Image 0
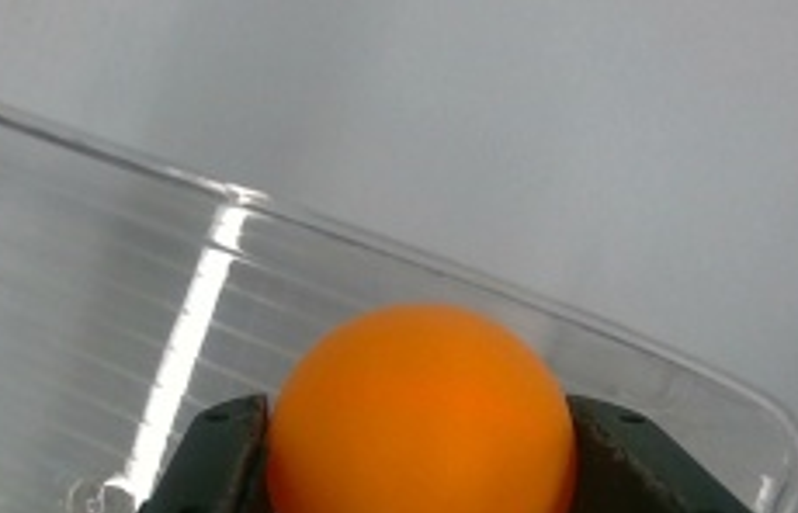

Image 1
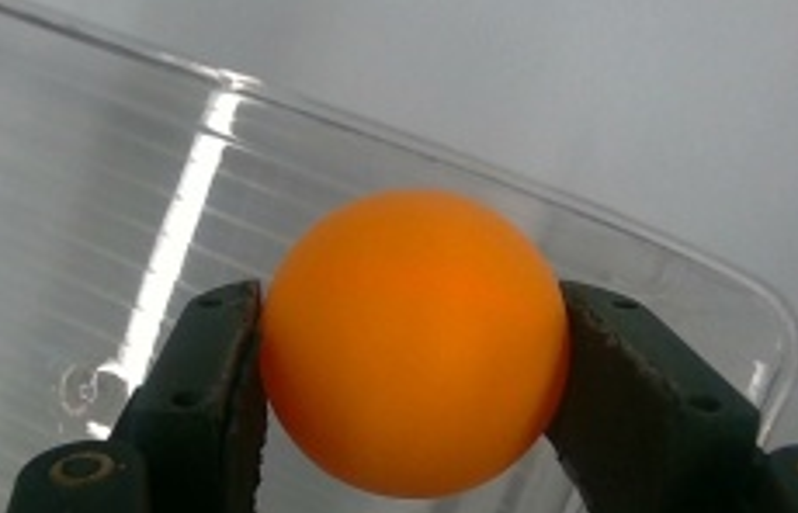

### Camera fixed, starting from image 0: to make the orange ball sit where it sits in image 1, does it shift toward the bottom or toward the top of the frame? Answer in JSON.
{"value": "toward the top"}

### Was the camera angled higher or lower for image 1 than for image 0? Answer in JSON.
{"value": "lower"}

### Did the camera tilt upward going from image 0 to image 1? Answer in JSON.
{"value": "no"}

